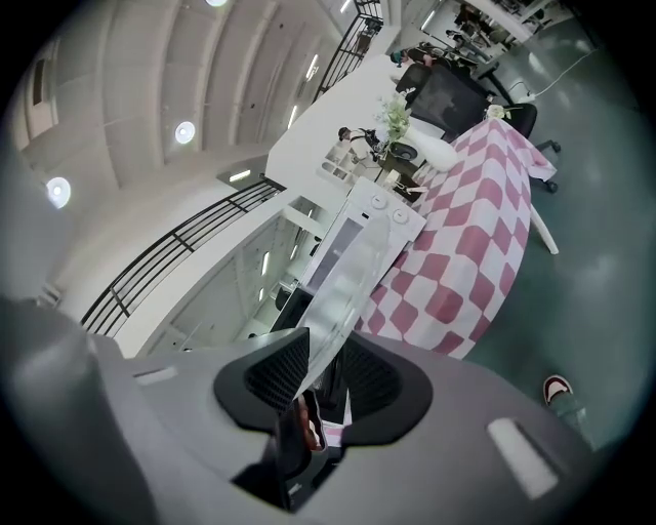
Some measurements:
[request] Say the depth of the spot at x=277, y=397. Give it in inches.
[reply] Roughly 3.0 inches from the viewpoint.
[request] Say the depth of the spot at x=215, y=184. Give it in inches.
[reply] Roughly 108.3 inches from the viewpoint.
[request] Say the depth of the spot at x=292, y=376. Give it in inches.
[reply] Roughly 3.6 inches from the viewpoint.
[request] Say the depth of the spot at x=379, y=394. Give it in inches.
[reply] Roughly 2.6 inches from the viewpoint.
[request] Say the depth of the spot at x=362, y=119. Give it in inches.
[reply] Roughly 88.1 inches from the viewpoint.
